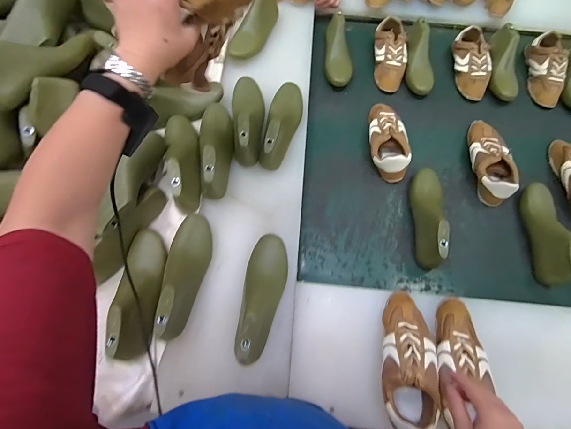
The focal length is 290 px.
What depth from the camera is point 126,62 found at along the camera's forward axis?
310mm

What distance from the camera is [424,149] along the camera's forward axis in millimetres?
784

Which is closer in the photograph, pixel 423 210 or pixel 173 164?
pixel 173 164

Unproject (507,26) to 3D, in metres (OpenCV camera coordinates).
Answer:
(0.641, -0.540, 0.833)

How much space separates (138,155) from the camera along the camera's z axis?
570 millimetres

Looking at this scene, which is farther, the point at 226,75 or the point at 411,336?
the point at 226,75

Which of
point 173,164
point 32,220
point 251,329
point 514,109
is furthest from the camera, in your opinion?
point 514,109

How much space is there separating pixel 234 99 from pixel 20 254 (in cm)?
60.3

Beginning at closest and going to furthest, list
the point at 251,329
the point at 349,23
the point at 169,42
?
the point at 169,42 < the point at 251,329 < the point at 349,23

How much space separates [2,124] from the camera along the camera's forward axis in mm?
563

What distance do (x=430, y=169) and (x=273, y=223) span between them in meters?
0.427

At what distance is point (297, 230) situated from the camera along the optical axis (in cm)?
64.4

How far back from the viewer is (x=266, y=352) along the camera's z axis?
55.6 centimetres

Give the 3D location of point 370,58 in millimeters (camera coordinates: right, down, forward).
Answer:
(260, -475, 881)

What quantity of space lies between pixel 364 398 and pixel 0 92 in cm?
87.2

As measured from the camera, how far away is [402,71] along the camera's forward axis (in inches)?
32.66

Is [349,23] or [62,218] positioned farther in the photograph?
[349,23]

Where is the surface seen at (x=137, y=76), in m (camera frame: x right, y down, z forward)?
(-0.162, -0.151, 0.315)

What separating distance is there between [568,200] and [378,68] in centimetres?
60.4

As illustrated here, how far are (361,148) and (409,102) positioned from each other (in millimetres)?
237

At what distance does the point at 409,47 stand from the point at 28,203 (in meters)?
0.954

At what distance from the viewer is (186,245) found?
0.591 metres

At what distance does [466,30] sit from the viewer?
0.859m
